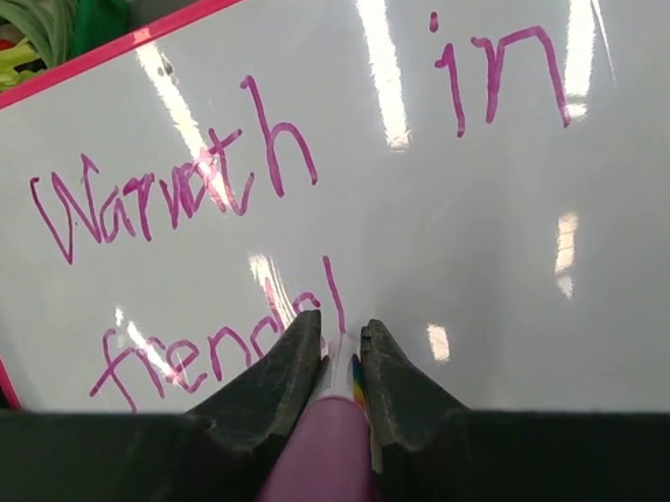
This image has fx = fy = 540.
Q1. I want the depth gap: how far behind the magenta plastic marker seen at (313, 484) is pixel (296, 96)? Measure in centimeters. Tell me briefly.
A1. About 13.2 centimeters.

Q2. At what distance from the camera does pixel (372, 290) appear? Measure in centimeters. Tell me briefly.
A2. Around 20.1 centimeters.

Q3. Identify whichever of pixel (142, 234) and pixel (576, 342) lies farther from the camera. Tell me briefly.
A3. Pixel (142, 234) is further away.

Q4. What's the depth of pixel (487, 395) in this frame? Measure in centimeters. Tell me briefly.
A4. It's roughly 19.5 centimeters from the lens.

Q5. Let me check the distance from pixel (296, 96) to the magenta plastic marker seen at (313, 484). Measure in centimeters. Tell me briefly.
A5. About 15.6 centimeters.

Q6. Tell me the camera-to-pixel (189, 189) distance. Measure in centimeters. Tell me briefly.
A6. 21.4 centimeters.

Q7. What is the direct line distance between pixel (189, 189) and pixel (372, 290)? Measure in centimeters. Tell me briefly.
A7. My estimate is 8.3 centimeters.

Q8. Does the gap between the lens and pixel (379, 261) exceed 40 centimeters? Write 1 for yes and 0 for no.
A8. 0

